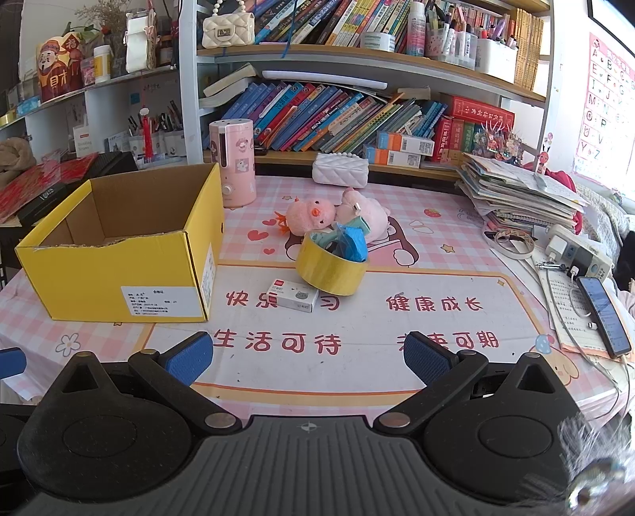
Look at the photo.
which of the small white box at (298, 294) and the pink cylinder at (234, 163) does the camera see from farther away pink cylinder
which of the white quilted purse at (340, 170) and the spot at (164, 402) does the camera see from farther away white quilted purse at (340, 170)
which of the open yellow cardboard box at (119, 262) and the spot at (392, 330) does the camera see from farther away spot at (392, 330)
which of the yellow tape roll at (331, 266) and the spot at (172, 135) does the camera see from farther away spot at (172, 135)
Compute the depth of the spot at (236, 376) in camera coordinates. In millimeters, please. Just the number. 262
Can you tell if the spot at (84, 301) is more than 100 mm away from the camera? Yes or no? Yes.
